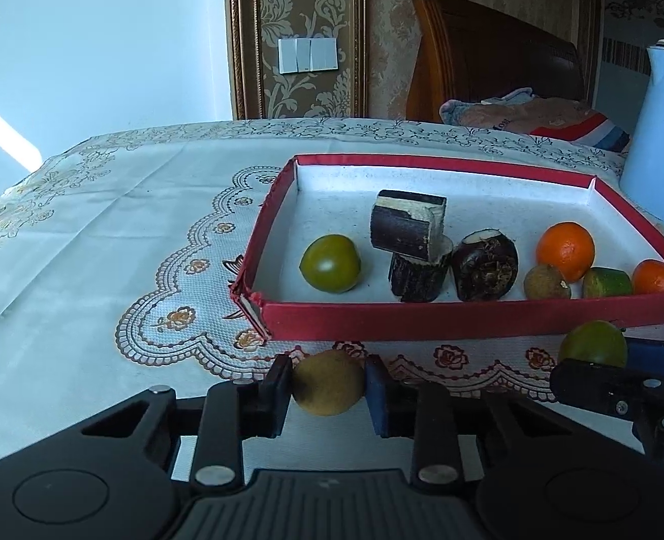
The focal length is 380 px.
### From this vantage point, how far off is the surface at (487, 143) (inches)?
20.1 inches

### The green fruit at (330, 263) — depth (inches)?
8.3 inches

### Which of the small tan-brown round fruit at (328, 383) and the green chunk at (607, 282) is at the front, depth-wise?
the small tan-brown round fruit

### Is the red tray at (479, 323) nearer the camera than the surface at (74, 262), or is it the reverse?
the red tray at (479, 323)

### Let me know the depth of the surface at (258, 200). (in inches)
13.3 inches

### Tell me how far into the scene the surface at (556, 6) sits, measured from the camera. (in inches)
63.5 inches

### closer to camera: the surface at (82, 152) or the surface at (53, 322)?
the surface at (53, 322)

